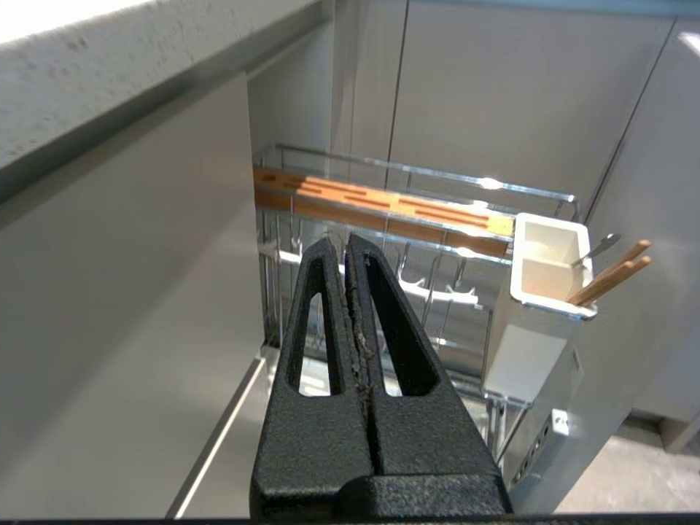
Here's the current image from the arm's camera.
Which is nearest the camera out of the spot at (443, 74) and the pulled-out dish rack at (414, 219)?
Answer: pulled-out dish rack at (414, 219)
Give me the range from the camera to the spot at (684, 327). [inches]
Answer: 16
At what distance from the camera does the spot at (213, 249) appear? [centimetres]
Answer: 40
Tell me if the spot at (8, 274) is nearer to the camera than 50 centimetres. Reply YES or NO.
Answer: YES
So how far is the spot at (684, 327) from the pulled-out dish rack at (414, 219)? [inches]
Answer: 11
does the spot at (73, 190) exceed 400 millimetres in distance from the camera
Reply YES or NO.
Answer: NO
